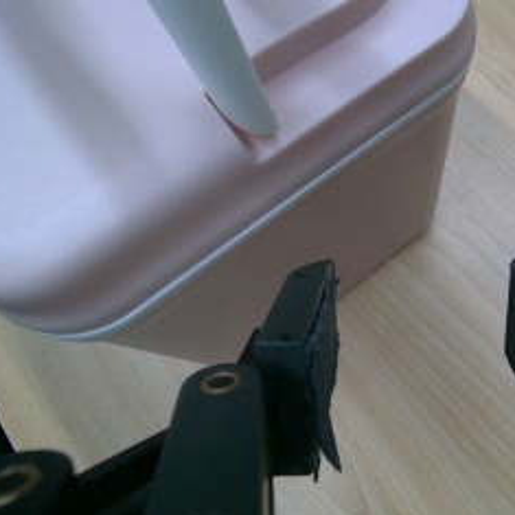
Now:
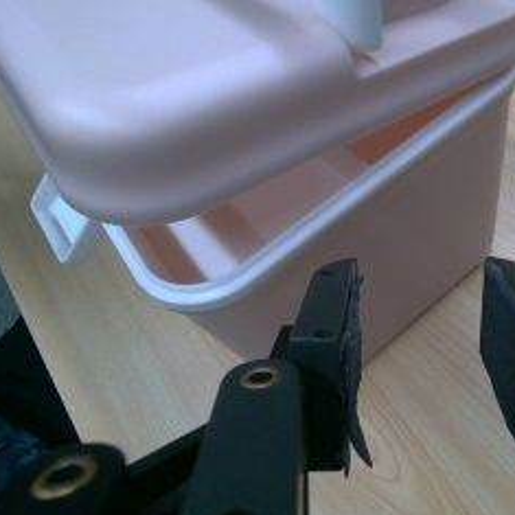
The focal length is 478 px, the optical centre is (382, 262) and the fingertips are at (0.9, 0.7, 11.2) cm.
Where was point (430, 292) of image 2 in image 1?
[365, 266]
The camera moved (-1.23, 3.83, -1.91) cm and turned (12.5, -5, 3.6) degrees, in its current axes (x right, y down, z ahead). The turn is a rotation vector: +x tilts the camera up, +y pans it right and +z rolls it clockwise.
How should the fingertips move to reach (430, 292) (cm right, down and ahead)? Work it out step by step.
In image 1: (365, 266)
Lens distortion: small
With the camera's turn undone = (365, 266) rotated by (-12.5, 5, -3.6) degrees = (411, 372)
Shift in y = 372 − 292 = 80 px
Pixels from centre = 372 − 262 = 110 px
Depth = (focal length × move down − pixels from centre × move ahead) / shift = (478 × 3.83 − 110 × (-1.91)) / 80 = (1830.74 − (-210.1)) / 80 = 2040.84 / 80 = 25.5 cm
Right of the camera = (x − centre x) × depth / focal length = (430 − 382) × 25.5 / 478 = 2.6 cm
Down from the camera = (y − centre y) × depth / focal length = (292 − 262) × 25.5 / 478 = 1.6 cm
From the fingertips = (right, down, depth) − fingertips = (2.6, 1.6, 25.5) − (0.9, 0.7, 11.2) = (1.7, 0.9, 14.3) cm
Would the fingertips close on that exact spot? no
